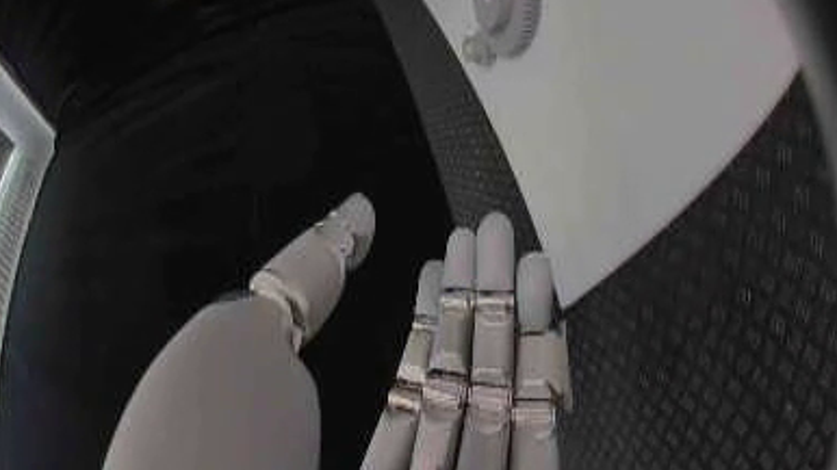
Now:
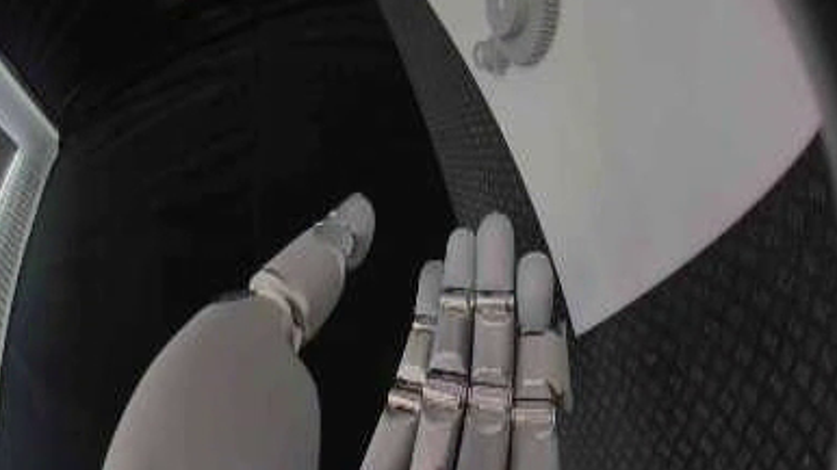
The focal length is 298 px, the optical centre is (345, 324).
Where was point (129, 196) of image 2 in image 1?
[127, 193]
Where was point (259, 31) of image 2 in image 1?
[256, 29]
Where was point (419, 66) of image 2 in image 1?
[413, 61]
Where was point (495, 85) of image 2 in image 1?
[482, 77]
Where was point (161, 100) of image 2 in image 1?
[159, 99]
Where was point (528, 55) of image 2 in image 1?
[512, 47]
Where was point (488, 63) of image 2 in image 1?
[477, 56]
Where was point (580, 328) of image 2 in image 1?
[567, 304]
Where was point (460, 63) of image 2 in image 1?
[453, 59]
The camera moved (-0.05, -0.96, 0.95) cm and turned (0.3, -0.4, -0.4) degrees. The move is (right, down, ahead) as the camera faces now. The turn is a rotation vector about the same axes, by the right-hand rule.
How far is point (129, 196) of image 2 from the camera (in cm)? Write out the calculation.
Same point in image 1: (127, 193)
Lens distortion: too large to triangulate
Depth by eye: about 84.8 cm
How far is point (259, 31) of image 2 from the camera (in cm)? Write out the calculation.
Same point in image 1: (256, 29)
Lens distortion: too large to triangulate
Depth by eye: about 101.1 cm
